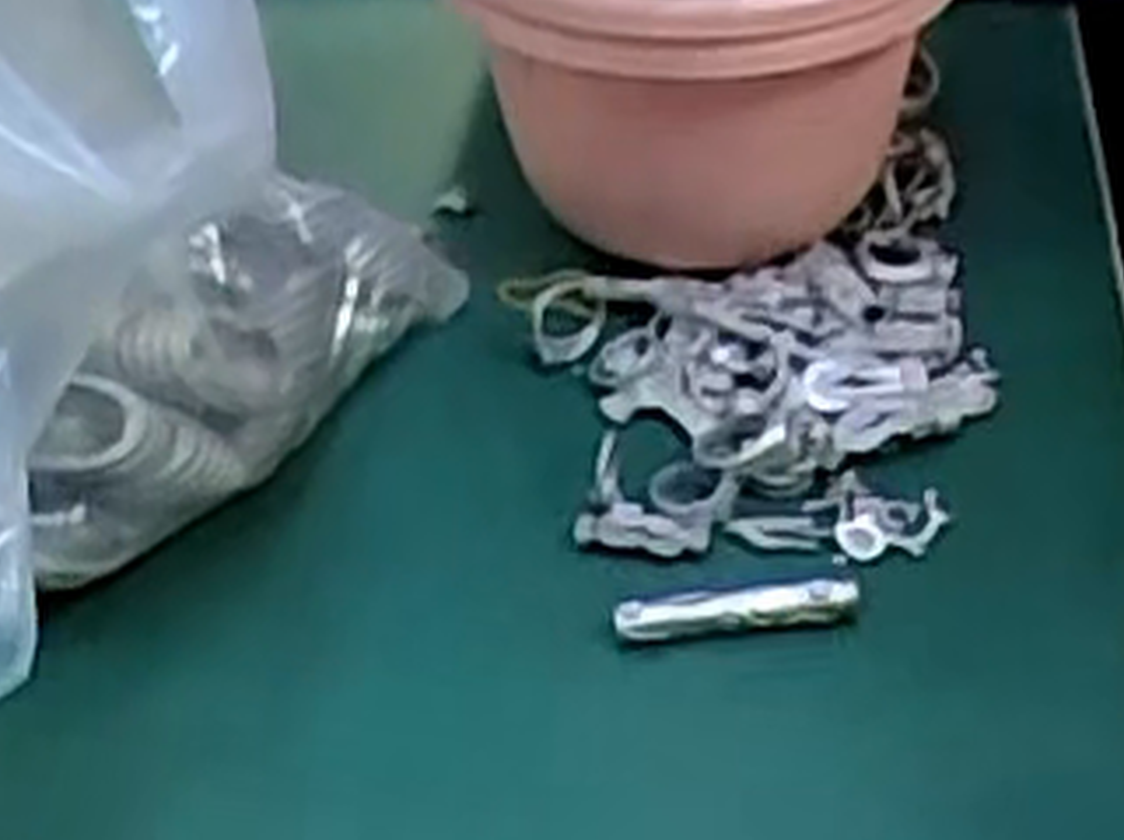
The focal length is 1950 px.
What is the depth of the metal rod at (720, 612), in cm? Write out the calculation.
Edge pixels: (611, 627), (861, 597)
Real size ≈ 6.2 cm
Size in the image = √((861 - 611)² + (627 - 597)²) = 252 px
Distance = focal length × real size / size in the image = 1950 × 6.2 / 252 = 48.0 cm
